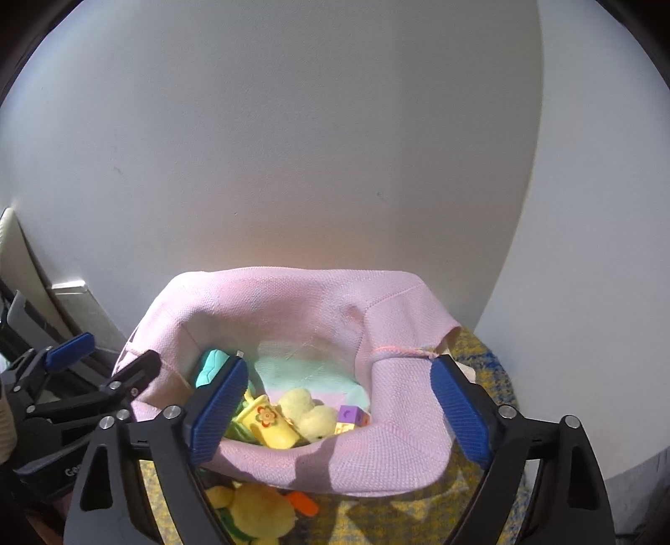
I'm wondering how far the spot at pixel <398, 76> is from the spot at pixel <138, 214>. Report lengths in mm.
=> 392 millimeters.
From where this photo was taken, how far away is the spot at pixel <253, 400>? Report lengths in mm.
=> 216 millimeters.
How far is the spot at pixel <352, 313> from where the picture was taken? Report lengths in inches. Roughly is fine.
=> 9 inches.
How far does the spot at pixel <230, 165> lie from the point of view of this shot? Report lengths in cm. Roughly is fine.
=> 26 centimeters.
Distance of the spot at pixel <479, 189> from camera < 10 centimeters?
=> No.
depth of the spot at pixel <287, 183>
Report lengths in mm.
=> 276 millimeters.
